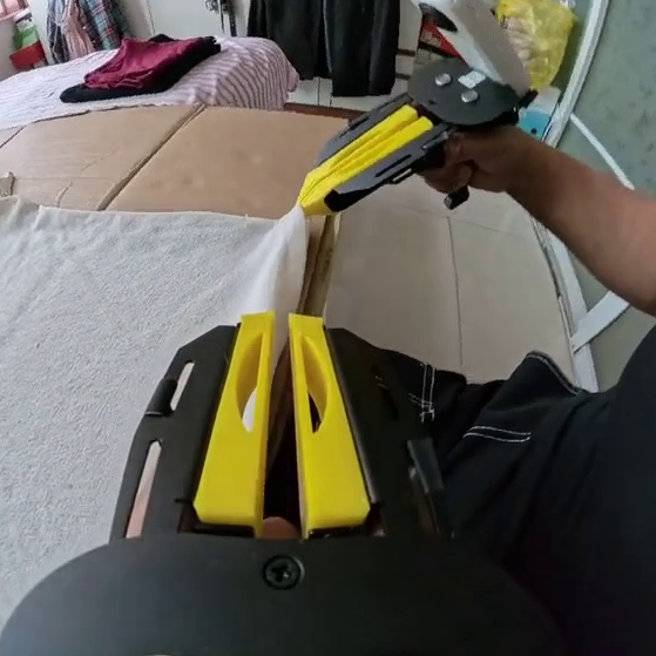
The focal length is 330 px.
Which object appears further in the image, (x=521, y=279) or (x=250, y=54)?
(x=521, y=279)

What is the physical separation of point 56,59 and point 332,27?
195.4cm

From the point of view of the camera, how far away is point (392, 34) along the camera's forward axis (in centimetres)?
127.2

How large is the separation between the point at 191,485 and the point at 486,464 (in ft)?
0.867

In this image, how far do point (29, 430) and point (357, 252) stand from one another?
1356mm

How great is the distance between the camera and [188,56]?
713 millimetres

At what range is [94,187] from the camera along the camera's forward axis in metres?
0.385

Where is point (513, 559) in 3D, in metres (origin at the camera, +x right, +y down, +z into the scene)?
(0.134, 0.157, 0.180)

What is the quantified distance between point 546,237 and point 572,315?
1.843 feet

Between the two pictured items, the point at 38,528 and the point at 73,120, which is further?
the point at 73,120

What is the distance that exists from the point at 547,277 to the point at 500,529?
5.642 feet

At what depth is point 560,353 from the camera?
1.285m

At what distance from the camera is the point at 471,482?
0.247 meters

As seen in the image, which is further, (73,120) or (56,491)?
(73,120)

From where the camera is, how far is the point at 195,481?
0.065 meters

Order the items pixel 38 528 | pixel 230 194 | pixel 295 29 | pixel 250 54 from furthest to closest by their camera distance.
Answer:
1. pixel 295 29
2. pixel 250 54
3. pixel 230 194
4. pixel 38 528

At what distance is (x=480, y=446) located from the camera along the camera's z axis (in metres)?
0.272

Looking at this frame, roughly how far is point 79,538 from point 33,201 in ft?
1.647

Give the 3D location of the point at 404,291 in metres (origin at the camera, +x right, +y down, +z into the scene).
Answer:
(0.318, -0.148, 1.358)

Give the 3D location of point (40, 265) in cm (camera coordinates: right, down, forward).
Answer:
(-34.3, -7.5, 29.6)

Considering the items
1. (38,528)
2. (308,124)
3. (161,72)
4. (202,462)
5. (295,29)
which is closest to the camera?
(202,462)

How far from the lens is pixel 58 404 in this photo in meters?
0.224

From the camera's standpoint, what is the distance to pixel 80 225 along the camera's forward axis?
330 millimetres
